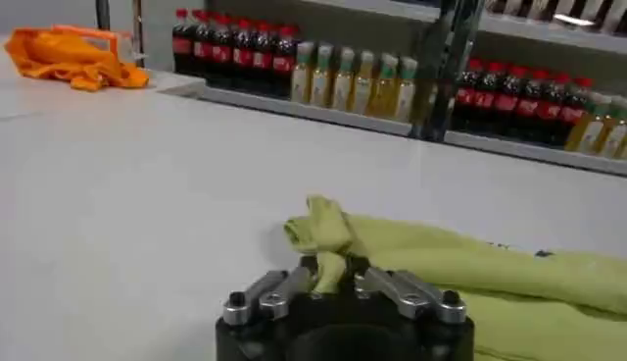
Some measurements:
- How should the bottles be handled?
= Grip them firmly and keep them upright.
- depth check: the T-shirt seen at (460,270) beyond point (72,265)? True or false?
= true
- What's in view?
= A white table with green and orange cloth on it, a black and silver gripper, and shelves of bottled drinks.
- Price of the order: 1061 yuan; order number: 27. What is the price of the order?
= The price of the order is 1061 yuan.
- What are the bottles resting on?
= They're on shelves.
